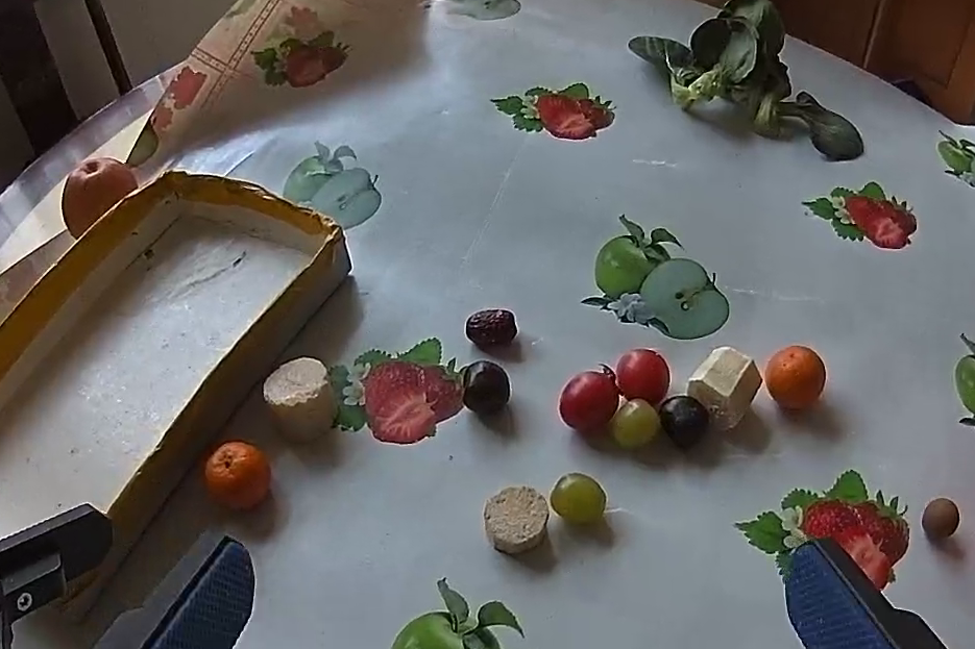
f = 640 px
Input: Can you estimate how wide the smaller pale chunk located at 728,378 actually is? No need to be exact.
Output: 3 centimeters
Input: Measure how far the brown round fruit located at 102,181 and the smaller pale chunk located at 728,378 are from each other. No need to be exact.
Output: 48 centimeters
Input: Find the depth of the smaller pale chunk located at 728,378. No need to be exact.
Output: 33 centimeters
